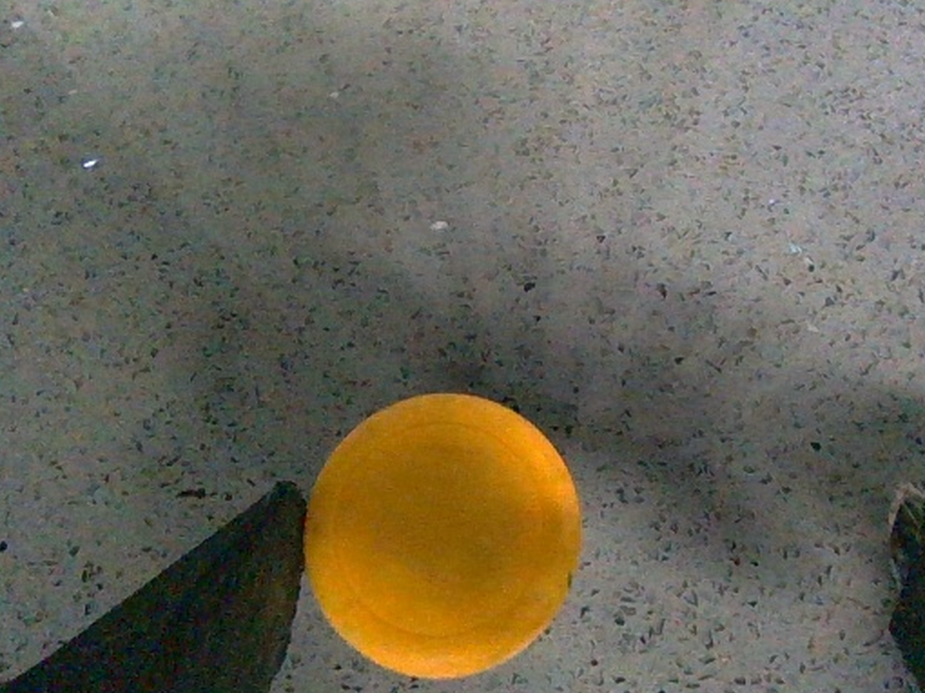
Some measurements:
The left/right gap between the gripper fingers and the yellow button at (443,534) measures 2 centimetres left.
